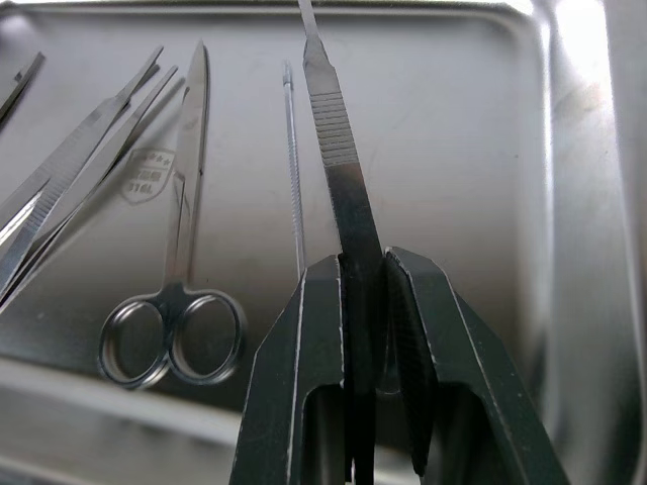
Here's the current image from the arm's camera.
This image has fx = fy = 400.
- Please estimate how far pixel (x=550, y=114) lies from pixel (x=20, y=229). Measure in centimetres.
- roughly 18.5 centimetres
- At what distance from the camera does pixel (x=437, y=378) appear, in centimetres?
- roughly 5.8 centimetres
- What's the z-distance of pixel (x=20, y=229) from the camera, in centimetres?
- roughly 13.8 centimetres
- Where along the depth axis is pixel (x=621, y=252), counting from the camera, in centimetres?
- roughly 9.9 centimetres
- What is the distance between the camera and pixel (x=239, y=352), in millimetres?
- roughly 107 millimetres
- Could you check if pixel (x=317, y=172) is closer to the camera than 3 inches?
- no
